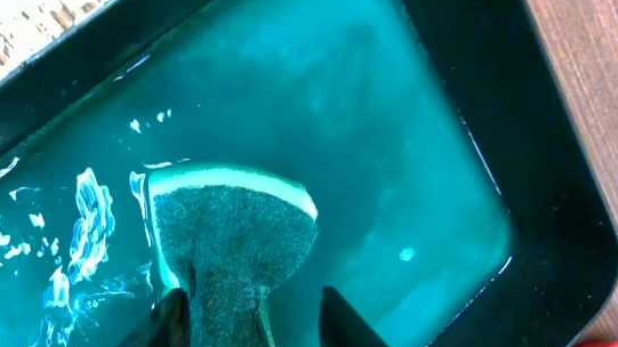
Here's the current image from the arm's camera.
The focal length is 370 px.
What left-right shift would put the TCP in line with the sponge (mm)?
Left by 5 mm.
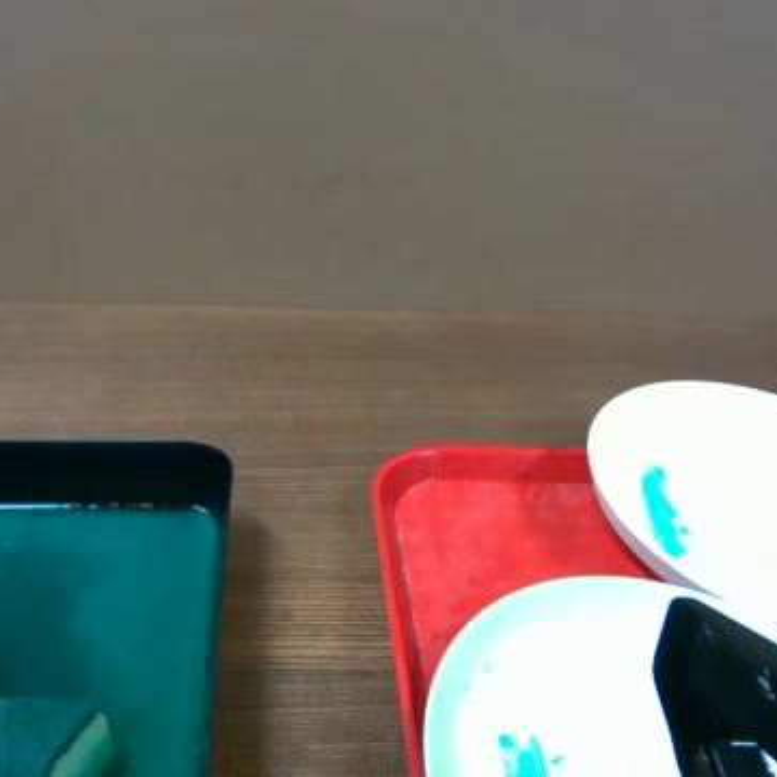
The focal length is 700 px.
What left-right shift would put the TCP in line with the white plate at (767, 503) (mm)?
Right by 251 mm.
